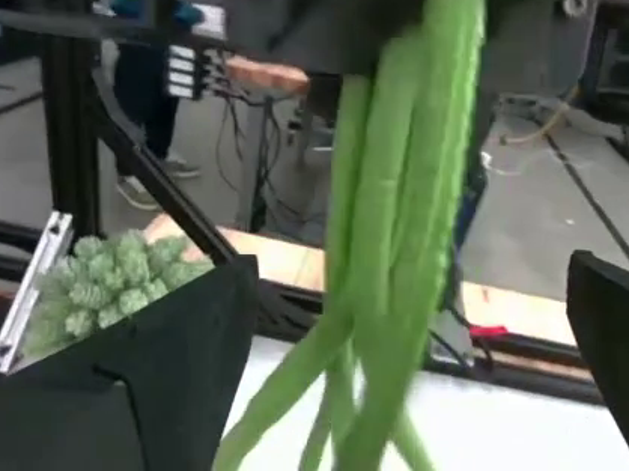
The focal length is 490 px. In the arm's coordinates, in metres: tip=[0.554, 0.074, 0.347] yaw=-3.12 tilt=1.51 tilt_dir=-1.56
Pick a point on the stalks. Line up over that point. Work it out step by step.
Stalks: at (402, 185)
Spot straight below the gripper: (422, 279)
Offset right in the picture ≈ -0.011 m
Offset up in the picture ≈ -0.017 m, ignoring height (the point only appears above the landing spot because of the viewpoint)
Picture right, in the arm's axes = (cos(yaw), sin(yaw)) = (cos(-3.12), sin(-3.12)) = (-1.000, -0.022)
Picture up, in the arm's axes = (-sin(yaw), cos(yaw)) = (0.022, -1.000)
Move = offset right · picture right + offset up · picture up = -0.011 · (-1.000, -0.022) + (-0.017) · (0.022, -1.000) = (0.011, 0.017) m
Goal = tip + move = (0.554, 0.074) + (0.011, 0.017) = (0.565, 0.091) m
Distance to move = √(0.011² + 0.017²) = 0.02025 m
Already lined up (within 0.02 m)? 0.02025 ≥ 0.02, so no
